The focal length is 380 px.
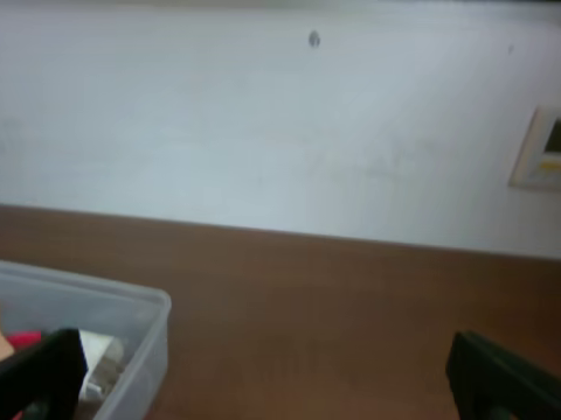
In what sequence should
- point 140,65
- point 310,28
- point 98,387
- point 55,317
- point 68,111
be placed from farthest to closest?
point 68,111 > point 140,65 > point 310,28 > point 55,317 > point 98,387

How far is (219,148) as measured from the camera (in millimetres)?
652

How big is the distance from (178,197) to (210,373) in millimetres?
367

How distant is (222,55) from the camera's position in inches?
22.72

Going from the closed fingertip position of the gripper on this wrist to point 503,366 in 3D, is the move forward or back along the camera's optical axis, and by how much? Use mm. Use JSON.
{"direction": "back", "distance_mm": 19}

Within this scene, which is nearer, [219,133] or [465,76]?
[465,76]

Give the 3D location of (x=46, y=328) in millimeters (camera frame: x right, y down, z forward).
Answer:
(-292, 148, 457)

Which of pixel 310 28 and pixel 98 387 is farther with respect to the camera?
pixel 310 28

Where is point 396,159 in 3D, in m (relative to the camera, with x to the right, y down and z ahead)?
(0.191, -0.084, 0.634)

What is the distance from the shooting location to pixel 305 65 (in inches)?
22.62

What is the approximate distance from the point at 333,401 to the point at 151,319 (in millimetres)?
214

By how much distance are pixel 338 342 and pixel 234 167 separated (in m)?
0.34

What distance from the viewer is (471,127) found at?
23.56 inches

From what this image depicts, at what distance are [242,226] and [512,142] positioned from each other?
18.52 inches

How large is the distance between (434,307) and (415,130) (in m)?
0.27

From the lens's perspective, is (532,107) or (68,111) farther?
(68,111)

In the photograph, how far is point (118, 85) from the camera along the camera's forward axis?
0.61 meters

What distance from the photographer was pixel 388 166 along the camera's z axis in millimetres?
641

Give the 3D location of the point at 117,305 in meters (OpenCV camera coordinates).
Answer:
(-0.181, 0.106, 0.411)

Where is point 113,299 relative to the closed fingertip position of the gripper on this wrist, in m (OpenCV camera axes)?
(-0.180, 0.065, 0.316)

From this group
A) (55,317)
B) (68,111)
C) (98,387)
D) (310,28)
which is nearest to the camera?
(98,387)

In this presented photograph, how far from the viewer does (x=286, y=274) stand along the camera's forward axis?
0.60m

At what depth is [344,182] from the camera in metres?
0.66

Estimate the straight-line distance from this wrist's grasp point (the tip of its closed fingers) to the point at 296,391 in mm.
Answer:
362

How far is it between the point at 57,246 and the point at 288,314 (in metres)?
0.41

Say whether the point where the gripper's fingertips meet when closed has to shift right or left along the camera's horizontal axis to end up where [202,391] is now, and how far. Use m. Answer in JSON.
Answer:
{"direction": "left", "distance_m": 0.079}

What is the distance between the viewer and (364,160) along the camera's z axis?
640 millimetres
